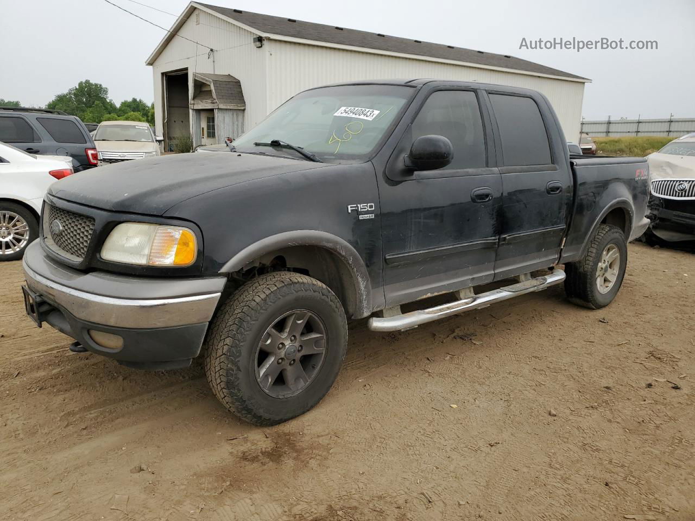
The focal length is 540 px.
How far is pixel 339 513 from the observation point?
2.45 meters

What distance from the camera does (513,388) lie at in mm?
3730

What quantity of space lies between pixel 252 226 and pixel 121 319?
779 mm

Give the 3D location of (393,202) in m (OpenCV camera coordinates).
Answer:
(0.29, -0.37, 3.44)

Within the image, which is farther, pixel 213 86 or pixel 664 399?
pixel 213 86

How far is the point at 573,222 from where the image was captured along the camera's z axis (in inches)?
190

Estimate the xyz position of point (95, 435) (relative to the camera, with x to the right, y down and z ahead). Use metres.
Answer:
(-1.39, 0.97, 3.00)

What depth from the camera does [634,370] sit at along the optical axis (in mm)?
4074

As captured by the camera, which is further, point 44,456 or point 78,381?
point 78,381

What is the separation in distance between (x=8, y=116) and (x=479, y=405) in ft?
30.1

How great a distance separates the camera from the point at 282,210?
2943 millimetres

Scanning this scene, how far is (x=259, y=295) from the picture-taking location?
287 centimetres

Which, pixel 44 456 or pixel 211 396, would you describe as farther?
pixel 211 396

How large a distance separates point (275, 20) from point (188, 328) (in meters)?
21.6

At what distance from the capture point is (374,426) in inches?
125

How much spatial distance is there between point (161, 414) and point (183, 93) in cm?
2757

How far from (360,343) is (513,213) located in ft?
5.23

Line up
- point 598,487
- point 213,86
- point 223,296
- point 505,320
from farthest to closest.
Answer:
point 213,86
point 505,320
point 223,296
point 598,487

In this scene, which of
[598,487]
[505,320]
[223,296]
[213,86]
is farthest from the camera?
[213,86]

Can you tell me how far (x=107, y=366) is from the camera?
3795mm

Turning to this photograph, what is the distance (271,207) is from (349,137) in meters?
1.02

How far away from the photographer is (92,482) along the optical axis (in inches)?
103

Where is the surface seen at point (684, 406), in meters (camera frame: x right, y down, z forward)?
(2.20, 0.95, 3.54)
